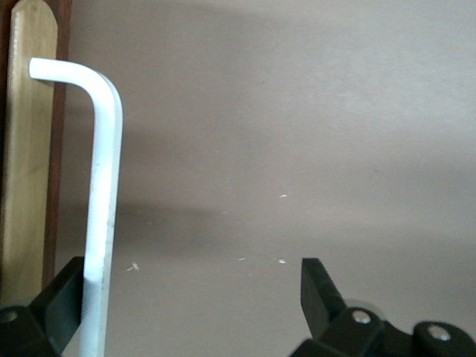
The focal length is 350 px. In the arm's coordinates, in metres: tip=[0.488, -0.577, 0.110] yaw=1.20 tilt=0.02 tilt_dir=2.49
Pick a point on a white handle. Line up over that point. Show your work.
White handle: at (101, 90)
Where the gripper would land: (206, 210)
Error right in the picture ≈ -0.031 m
Error up in the picture ≈ 0.085 m
Picture right, in the arm's axes = (cos(yaw), sin(yaw)) = (cos(1.20), sin(1.20)) = (0.362, 0.932)
Picture up, in the arm's axes = (-sin(yaw), cos(yaw)) = (-0.932, 0.362)
Move = error right · picture right + error up · picture up = -0.031 · (0.362, 0.932) + 0.085 · (-0.932, 0.362) = (-0.090, 0.002) m
New position = tip + move = (0.488, -0.577) + (-0.090, 0.002) = (0.398, -0.575) m
Length of the move = √((-0.090)² + 0.002²) = 0.090 m
Lined up to begin with (within 0.02 m)? 0.090 ≥ 0.02, so no
